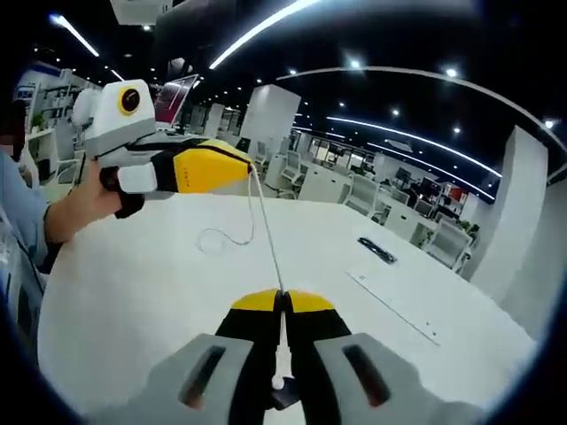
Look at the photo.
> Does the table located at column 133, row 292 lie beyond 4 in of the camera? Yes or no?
Yes
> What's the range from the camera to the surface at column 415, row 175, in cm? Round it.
429 cm
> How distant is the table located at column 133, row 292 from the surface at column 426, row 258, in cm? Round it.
96 cm
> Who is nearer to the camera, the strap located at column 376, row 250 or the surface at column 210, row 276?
The surface at column 210, row 276
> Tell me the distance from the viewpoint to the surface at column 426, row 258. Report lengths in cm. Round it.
63 cm
